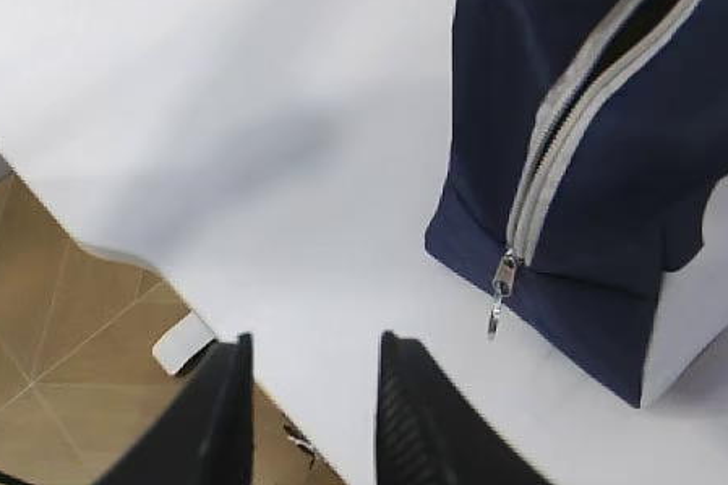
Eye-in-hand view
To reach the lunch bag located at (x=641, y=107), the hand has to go right.
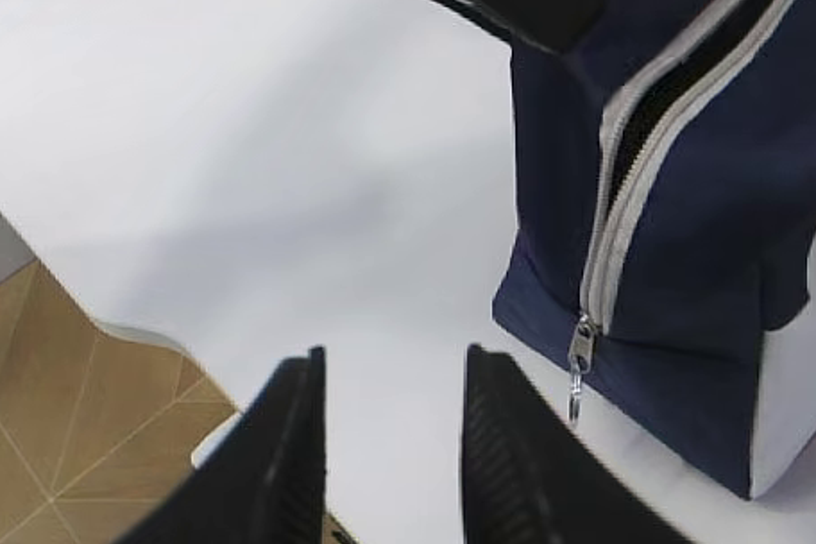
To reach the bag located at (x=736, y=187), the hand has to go right.
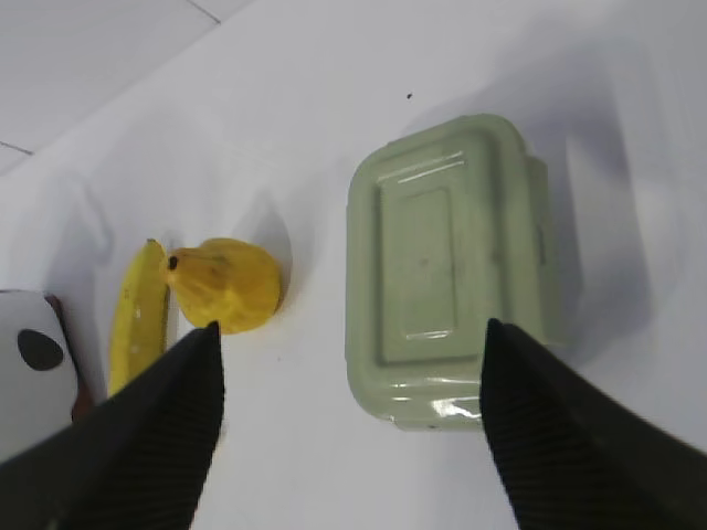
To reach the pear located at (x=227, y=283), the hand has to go left.
